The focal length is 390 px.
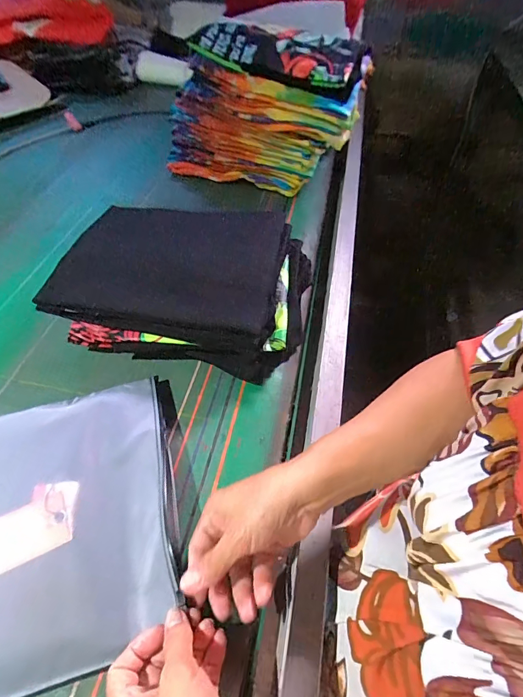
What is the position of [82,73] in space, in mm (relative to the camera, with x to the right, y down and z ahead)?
(-542, -835, 1170)

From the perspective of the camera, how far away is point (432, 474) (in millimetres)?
301

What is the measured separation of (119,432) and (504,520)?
1.117ft

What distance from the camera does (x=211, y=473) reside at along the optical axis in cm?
39.8

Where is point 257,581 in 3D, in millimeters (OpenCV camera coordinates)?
(-3, 183, 303)

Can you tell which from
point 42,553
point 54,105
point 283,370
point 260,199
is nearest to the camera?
point 42,553

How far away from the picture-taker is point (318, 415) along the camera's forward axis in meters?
0.459

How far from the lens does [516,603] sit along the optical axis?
0.212 m

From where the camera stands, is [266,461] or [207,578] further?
[266,461]

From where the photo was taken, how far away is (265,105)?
628 millimetres

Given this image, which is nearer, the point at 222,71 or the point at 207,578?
the point at 207,578

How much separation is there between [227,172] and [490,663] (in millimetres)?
770

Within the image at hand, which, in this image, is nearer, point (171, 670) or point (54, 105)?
point (171, 670)

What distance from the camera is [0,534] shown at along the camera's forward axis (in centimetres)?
33.8

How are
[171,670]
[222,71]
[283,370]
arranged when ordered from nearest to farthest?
[171,670] → [283,370] → [222,71]

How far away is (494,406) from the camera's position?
257mm

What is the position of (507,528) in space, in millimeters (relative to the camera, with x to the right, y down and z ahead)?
(141, 103, 222)

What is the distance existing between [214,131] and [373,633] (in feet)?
2.462

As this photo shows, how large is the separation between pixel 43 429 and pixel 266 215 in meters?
0.398

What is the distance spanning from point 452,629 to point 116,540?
26.8cm

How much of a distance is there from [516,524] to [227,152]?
2.340 ft

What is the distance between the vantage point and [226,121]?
2.189 ft

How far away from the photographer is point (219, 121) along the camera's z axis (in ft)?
2.214
